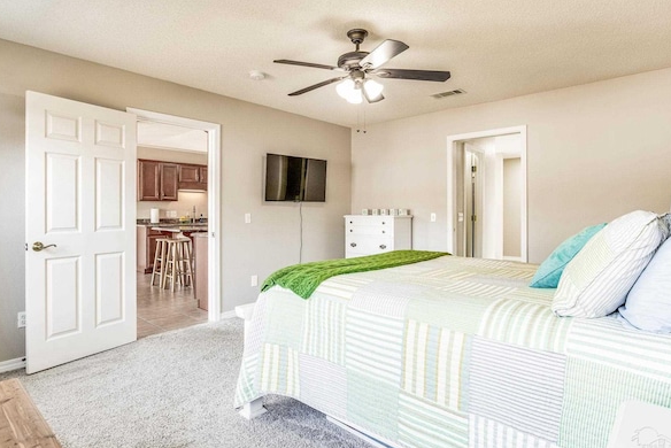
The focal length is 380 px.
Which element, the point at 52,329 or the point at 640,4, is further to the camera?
the point at 52,329

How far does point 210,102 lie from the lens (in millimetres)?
4021

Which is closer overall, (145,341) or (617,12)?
(617,12)

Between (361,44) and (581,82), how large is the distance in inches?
93.0

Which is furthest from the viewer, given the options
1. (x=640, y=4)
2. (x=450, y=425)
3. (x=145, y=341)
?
(x=145, y=341)

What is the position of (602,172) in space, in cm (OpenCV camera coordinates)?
(259, -50, 374)

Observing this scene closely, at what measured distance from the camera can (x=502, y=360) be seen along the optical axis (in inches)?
52.1

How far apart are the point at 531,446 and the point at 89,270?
10.5 feet

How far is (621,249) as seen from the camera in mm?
1275

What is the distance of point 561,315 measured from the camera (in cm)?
133

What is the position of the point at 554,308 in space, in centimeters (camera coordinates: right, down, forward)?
(76, 29, 134)

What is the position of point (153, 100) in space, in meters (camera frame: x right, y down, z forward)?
(-1.73, -1.18, 3.57)

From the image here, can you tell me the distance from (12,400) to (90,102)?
2687 millimetres

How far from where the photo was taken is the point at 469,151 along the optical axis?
17.3 feet

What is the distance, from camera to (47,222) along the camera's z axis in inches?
110

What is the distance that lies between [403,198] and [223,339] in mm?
2961

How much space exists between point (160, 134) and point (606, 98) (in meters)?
6.37

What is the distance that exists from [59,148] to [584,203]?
471 centimetres

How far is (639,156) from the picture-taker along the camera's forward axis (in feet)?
11.7

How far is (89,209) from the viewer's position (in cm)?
303

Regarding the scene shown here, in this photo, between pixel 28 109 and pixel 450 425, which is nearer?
pixel 450 425

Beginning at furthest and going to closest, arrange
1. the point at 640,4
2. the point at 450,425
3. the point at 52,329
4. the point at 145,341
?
1. the point at 145,341
2. the point at 52,329
3. the point at 640,4
4. the point at 450,425

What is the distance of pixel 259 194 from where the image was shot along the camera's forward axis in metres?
4.50
